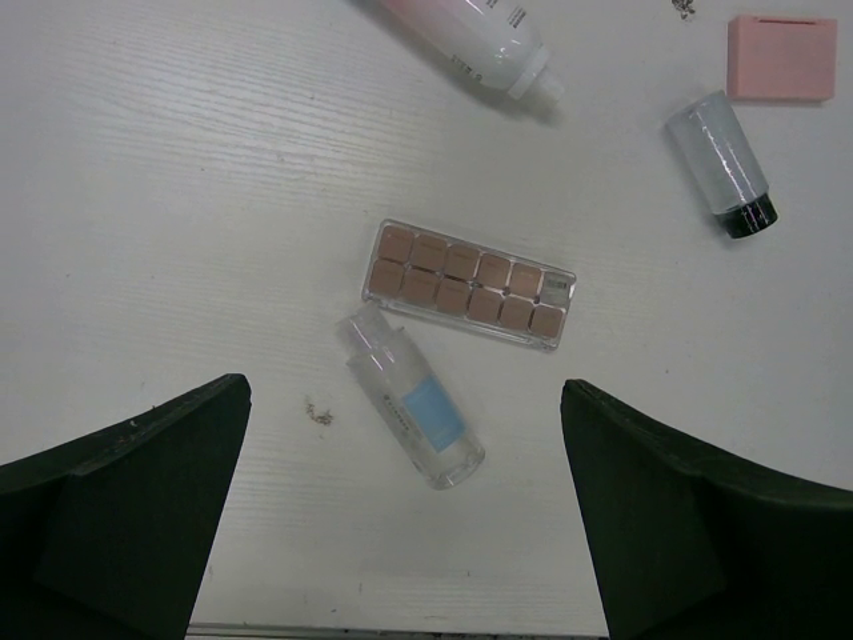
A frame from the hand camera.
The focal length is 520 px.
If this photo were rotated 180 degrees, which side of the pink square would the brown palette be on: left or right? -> right
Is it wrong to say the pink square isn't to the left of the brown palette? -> no
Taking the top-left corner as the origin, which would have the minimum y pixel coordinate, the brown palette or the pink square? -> the pink square
